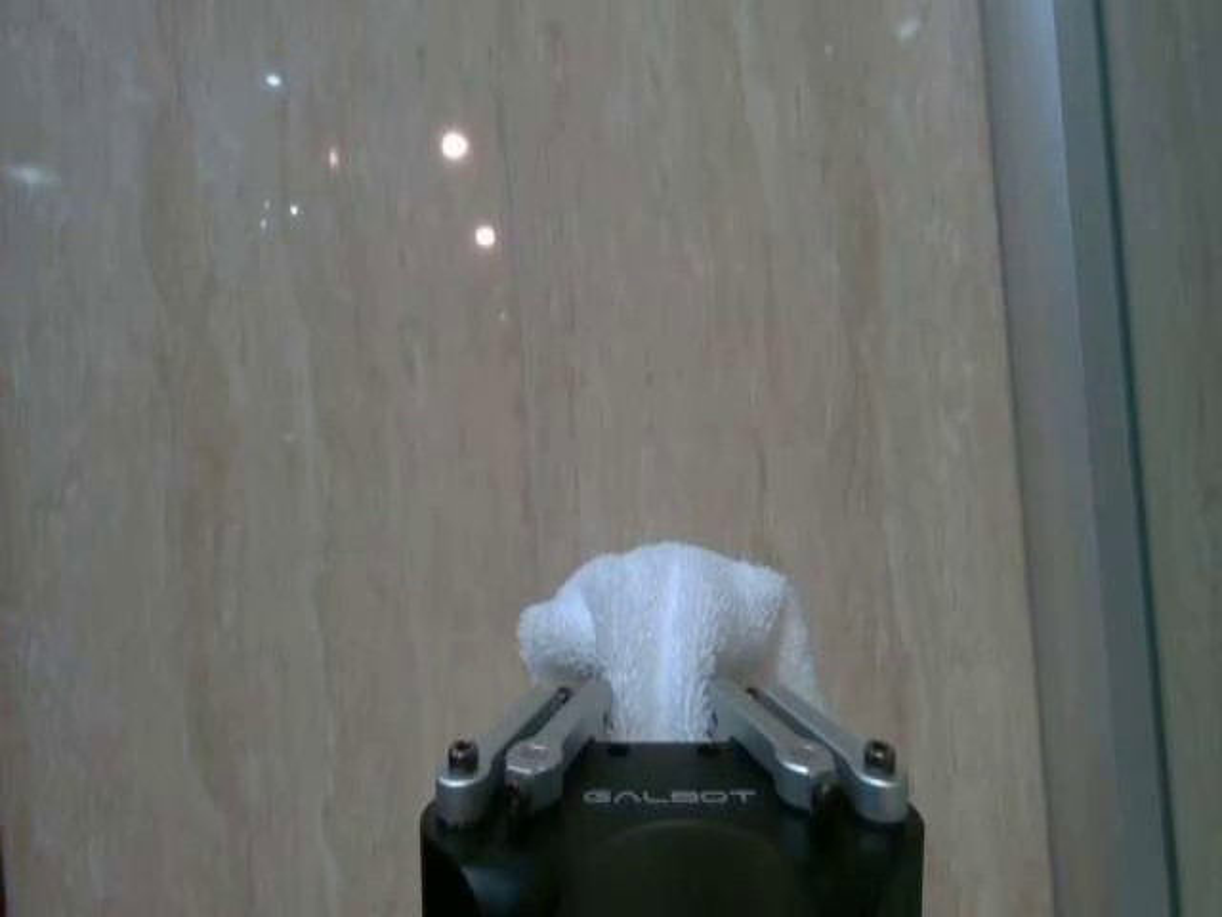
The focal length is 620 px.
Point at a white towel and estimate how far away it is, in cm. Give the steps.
Pixel: (655, 619)
Endpoints: (534, 674), (802, 613)
Apparent size = √((802 − 534)² + (674 − 613)²) = 275 px
Actual size ≈ 8.6 cm
Distance = focal length × actual size ÷ apparent size = 620 × 8.6 ÷ 275 = 19.4 cm
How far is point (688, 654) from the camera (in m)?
0.171
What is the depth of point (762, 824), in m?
0.124
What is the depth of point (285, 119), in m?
0.284
